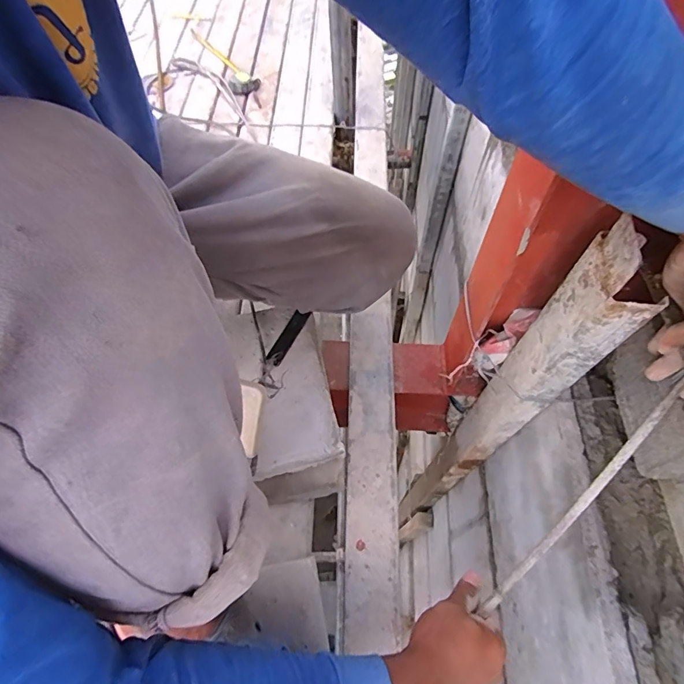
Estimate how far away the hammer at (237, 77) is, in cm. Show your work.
Edge pixels: (191, 34), (261, 85)
Actual size parallel to the image plane ≈ 24.8 cm
Apparent size = √((261 - 191)² + (85 - 34)²) = 87 px
Focal length ≈ 440 px
Depth = focal length × actual size / apparent size = 440 × 24.8 / 87 = 125.4 cm
